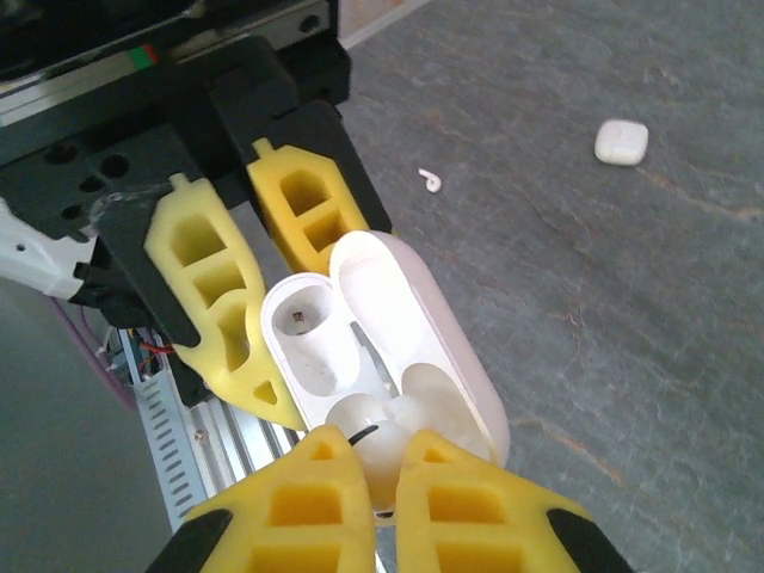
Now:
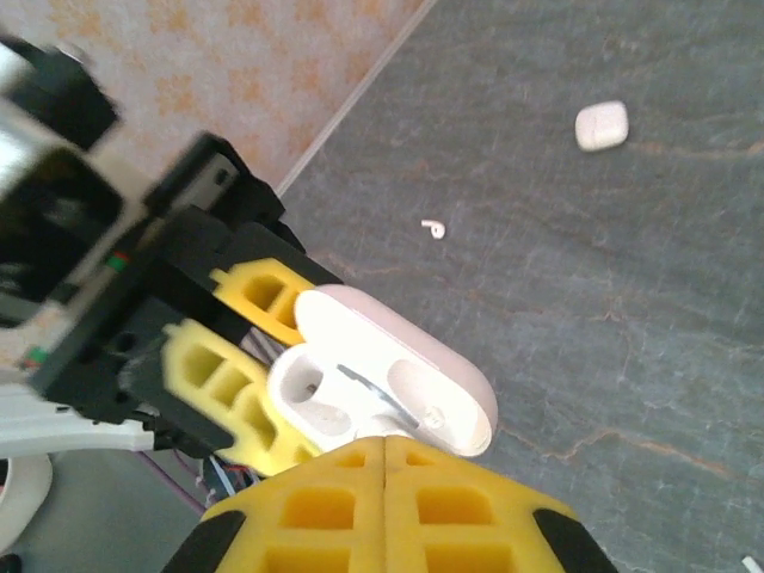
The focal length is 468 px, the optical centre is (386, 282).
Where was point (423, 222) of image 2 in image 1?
[420, 171]
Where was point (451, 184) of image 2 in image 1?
[460, 144]
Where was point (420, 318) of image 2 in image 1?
hidden
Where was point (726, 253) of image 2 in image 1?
[687, 296]
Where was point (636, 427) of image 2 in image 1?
[559, 422]
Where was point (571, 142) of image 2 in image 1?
[587, 147]
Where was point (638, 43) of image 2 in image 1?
[677, 79]
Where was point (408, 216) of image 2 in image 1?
[407, 159]
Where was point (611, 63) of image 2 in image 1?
[648, 88]
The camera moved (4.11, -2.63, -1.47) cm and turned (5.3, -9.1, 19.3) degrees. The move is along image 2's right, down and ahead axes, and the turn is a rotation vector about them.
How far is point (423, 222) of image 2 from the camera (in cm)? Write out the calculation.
Match in image 1: (420, 171)
Lens distortion: small
With the camera's turn undone = (420, 171) rotated by (-5.3, 9.1, -19.3) degrees = (462, 196)
Shift in x = 462 - 423 = 39 px
Pixels from centre = 462 - 386 = 76 px
Depth = (focal length × move right - pixels from centre × move ahead) / shift = (468 × 4.11 - 76 × (-1.47)) / 39 = (1923.48 - (-111.72)) / 39 = 2035.2 / 39 = 52.2 cm
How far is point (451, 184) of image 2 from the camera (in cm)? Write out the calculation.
Match in image 1: (460, 144)
Lens distortion: small
With the camera's turn undone = (460, 144) rotated by (-5.3, 9.1, -19.3) degrees = (491, 157)
Shift in x = 491 - 451 = 40 px
Pixels from centre = 491 - 386 = 105 px
Depth = (focal length × move right - pixels from centre × move ahead) / shift = (468 × 4.11 - 105 × (-1.47)) / 40 = (1923.48 - (-154.35)) / 40 = 2077.83 / 40 = 51.9 cm
